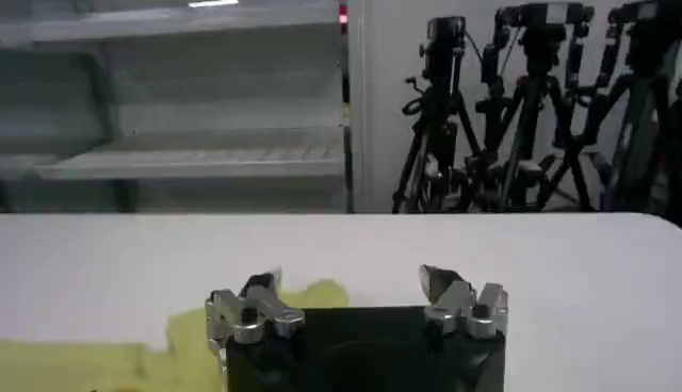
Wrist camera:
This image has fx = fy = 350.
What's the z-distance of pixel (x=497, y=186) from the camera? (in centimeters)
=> 105.3 centimeters
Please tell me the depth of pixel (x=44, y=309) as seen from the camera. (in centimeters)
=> 32.3 centimeters
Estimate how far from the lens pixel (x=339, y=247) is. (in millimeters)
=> 399 millimeters
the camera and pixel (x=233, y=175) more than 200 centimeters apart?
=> no
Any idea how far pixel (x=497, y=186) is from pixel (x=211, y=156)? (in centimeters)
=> 84.2 centimeters
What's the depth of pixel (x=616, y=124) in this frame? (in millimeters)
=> 1079 millimeters
